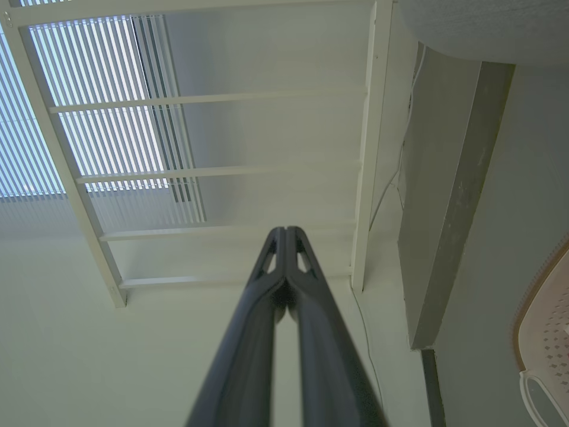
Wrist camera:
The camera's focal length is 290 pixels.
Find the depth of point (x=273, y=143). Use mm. About 940 millimetres.
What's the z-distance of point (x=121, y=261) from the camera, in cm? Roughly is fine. About 101 centimetres.
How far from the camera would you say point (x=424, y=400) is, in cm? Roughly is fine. About 90 centimetres.
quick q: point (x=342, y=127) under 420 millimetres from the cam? Nope.
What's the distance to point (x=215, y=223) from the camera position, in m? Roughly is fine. About 1.05 metres.
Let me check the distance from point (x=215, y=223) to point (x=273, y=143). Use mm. About 355 millimetres.
